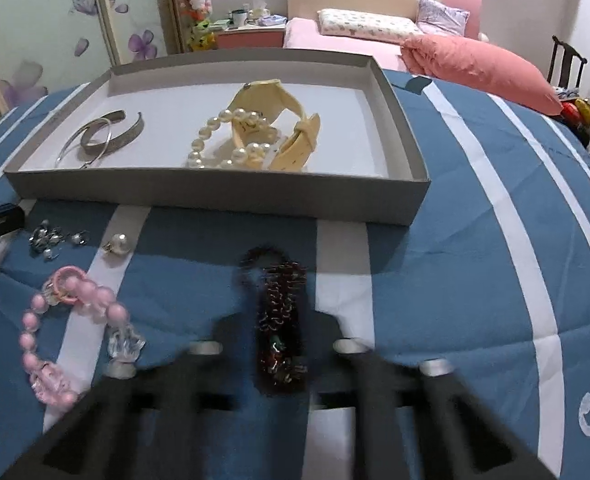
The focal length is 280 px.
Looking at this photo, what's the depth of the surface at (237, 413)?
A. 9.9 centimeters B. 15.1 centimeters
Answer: A.
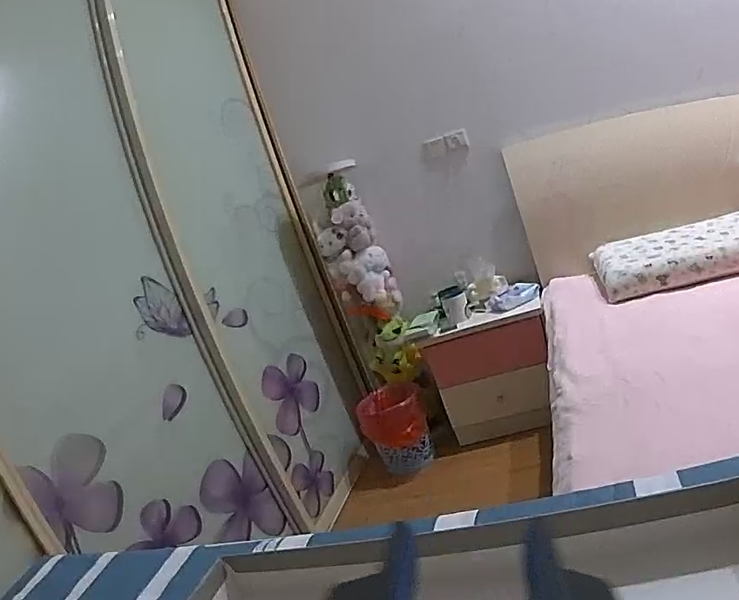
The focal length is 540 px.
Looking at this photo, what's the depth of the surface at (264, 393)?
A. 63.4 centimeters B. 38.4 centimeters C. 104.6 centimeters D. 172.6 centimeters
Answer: D.
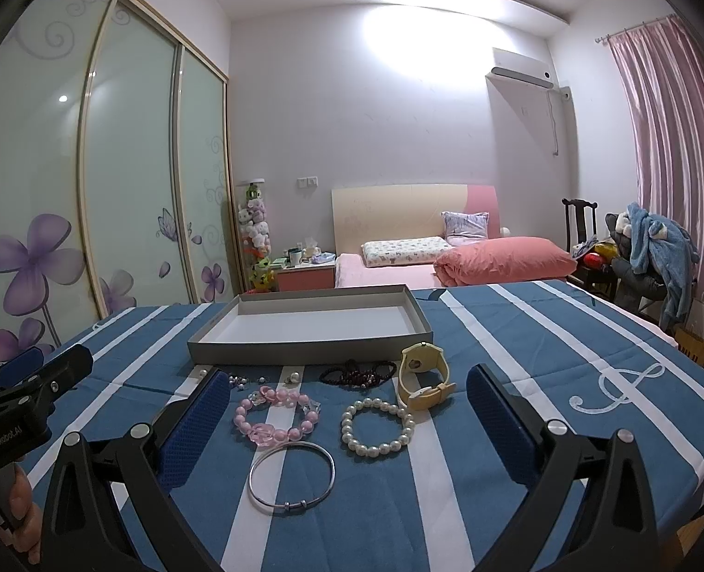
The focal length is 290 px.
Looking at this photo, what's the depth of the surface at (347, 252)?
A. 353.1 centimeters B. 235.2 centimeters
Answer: B.
